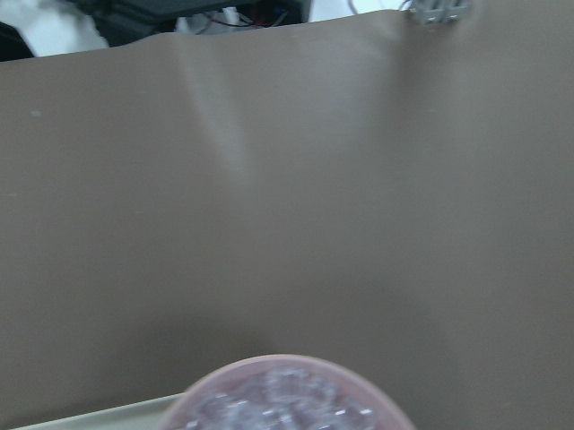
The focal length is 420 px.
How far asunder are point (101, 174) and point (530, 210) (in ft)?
1.528

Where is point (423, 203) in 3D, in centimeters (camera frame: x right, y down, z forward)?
(14.9, -1.5, 45.6)

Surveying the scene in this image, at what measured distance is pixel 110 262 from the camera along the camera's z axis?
400 millimetres

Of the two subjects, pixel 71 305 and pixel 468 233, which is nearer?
pixel 71 305

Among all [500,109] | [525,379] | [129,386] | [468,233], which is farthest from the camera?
[500,109]

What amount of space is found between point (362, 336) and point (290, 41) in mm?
358

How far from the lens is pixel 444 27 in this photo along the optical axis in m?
0.550

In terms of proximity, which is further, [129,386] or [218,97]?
[218,97]

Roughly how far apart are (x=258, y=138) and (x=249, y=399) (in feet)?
0.891

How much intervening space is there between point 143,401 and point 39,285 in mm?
145

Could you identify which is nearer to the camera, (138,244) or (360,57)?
(138,244)

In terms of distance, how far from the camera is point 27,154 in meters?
0.429

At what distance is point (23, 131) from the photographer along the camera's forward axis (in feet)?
1.437

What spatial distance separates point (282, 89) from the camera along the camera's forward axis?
19.25 inches

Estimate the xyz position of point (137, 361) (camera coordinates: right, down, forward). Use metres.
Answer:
(-0.133, 0.128, 0.371)

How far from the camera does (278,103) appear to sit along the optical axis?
48.2cm

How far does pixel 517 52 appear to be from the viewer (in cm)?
54.7

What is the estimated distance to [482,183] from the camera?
1.549 feet

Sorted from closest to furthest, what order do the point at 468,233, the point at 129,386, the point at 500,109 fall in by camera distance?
the point at 129,386
the point at 468,233
the point at 500,109

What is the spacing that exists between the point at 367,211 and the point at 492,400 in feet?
0.707

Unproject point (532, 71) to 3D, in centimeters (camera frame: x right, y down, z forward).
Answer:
(31.7, -19.0, 53.8)

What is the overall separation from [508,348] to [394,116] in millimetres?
277

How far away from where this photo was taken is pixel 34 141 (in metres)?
0.435
